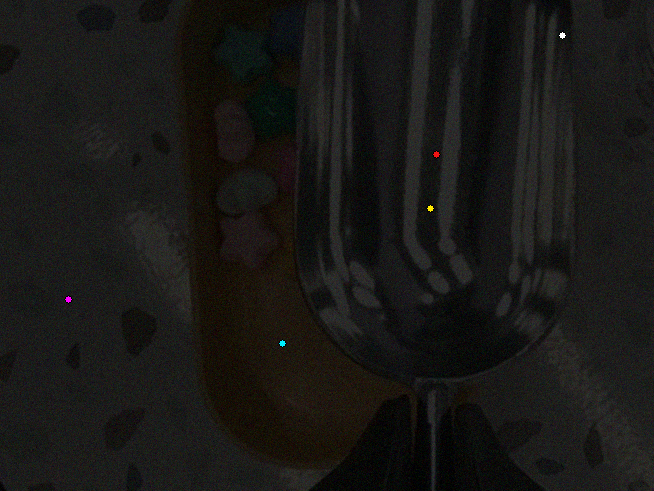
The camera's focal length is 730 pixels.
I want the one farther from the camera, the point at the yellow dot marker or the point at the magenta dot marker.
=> Farther: the point at the magenta dot marker
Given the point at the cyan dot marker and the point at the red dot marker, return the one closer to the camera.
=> Should be the point at the red dot marker.
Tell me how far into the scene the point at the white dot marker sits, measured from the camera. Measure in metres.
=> It's about 0.131m away.
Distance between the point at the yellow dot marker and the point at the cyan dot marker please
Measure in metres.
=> Close to 0.175m.
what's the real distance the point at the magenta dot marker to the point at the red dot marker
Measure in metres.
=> It comes to 0.226m.
